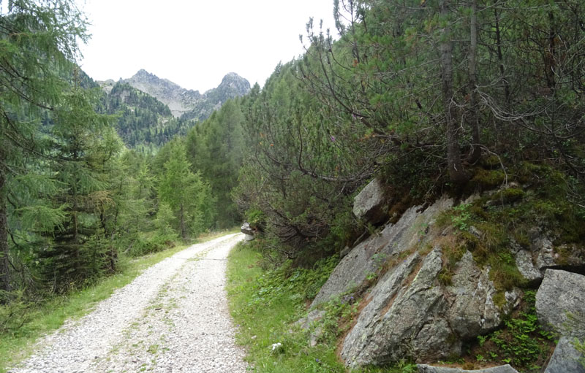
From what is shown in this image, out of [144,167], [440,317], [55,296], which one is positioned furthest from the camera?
[144,167]

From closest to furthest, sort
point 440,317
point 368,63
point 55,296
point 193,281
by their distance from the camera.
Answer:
point 440,317 → point 368,63 → point 55,296 → point 193,281

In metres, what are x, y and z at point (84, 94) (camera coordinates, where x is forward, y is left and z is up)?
(9.58, 6.52, 2.89)

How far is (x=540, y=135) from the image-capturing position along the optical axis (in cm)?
493

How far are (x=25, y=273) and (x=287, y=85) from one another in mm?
24202

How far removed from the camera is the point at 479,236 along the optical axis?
436 centimetres

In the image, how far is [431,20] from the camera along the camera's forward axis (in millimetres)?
4328

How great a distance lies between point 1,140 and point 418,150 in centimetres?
1076

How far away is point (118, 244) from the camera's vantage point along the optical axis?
1452cm

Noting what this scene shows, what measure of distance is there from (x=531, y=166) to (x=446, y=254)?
2.14 metres

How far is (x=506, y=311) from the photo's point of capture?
3.65 meters

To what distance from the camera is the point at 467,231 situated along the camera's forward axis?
445cm

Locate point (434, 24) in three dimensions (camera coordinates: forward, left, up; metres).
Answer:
(4.20, -1.96, 2.23)

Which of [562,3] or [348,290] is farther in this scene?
[348,290]

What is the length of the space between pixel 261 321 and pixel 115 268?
33.5 feet

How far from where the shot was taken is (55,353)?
630 cm

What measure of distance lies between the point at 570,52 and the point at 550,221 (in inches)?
96.5

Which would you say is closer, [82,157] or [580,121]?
[580,121]

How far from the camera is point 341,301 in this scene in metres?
5.80

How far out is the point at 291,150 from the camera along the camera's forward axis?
7.19 m

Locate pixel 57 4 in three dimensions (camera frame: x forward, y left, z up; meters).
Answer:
(8.62, 6.64, 5.14)

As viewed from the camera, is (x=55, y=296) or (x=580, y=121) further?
(x=55, y=296)

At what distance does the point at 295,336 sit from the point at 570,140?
556cm
